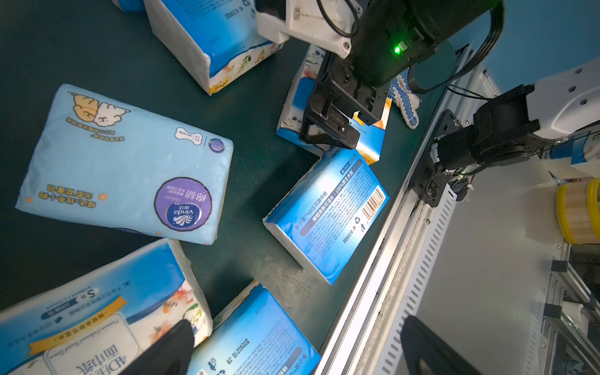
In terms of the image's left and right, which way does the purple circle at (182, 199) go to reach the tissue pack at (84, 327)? left
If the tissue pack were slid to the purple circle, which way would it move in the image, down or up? up
